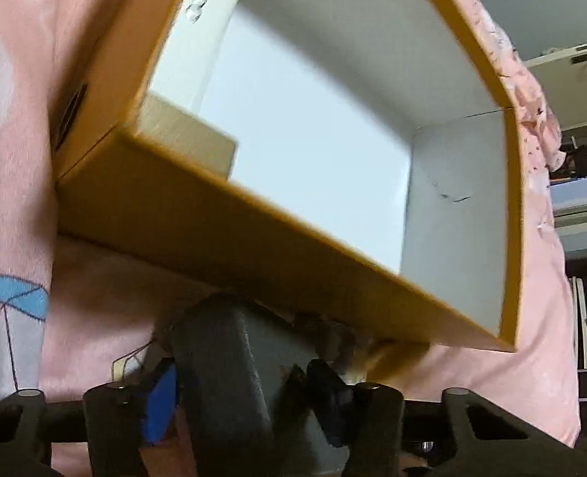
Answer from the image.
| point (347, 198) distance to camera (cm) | 28.5 |
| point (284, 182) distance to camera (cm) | 24.0 |
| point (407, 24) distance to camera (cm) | 24.8 |
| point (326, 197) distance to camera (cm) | 26.8 |
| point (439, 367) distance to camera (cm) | 30.7 |
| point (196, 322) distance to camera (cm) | 14.0 |
